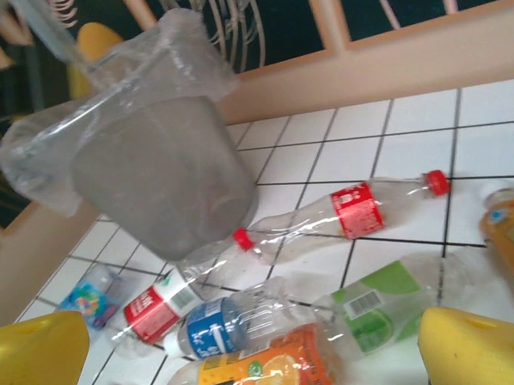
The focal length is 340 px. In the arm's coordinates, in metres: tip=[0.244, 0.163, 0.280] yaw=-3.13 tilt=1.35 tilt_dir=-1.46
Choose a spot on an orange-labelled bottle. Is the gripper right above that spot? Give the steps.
Orange-labelled bottle: at (266, 375)
Spot straight below the gripper: below the image
Offset right in the image ≈ -0.086 m
Offset up in the image ≈ 0.082 m
Image right, in the arm's axes = (cos(yaw), sin(yaw)) = (cos(-3.13), sin(-3.13)) = (-1.000, -0.012)
Image up, in the arm's axes = (-sin(yaw), cos(yaw)) = (0.012, -1.000)
Move = offset right × image right + offset up × image up = -0.086 × (-1.000, -0.012) + 0.082 × (0.012, -1.000) = (0.087, -0.081) m
Goal = tip + move = (0.244, 0.163) + (0.087, -0.081) = (0.331, 0.082) m
Length of the move = √(0.087² + (-0.081)²) = 0.119 m
Lined up (within 0.02 m)? 0.119 ≥ 0.02, so no
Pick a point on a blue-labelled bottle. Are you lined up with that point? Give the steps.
Blue-labelled bottle: at (215, 326)
Spot straight below the gripper: below the image
Offset right in the image ≈ -0.140 m
Offset up in the image ≈ 0.142 m
Image right, in the arm's axes = (cos(yaw), sin(yaw)) = (cos(-3.13), sin(-3.13)) = (-1.000, -0.012)
Image up, in the arm's axes = (-sin(yaw), cos(yaw)) = (0.012, -1.000)
Move = offset right × image right + offset up × image up = -0.140 × (-1.000, -0.012) + 0.142 × (0.012, -1.000) = (0.142, -0.140) m
Goal = tip + move = (0.244, 0.163) + (0.142, -0.140) = (0.386, 0.023) m
Length of the move = √(0.142² + (-0.140)²) = 0.199 m
Lined up (within 0.02 m)? 0.199 ≥ 0.02, so no
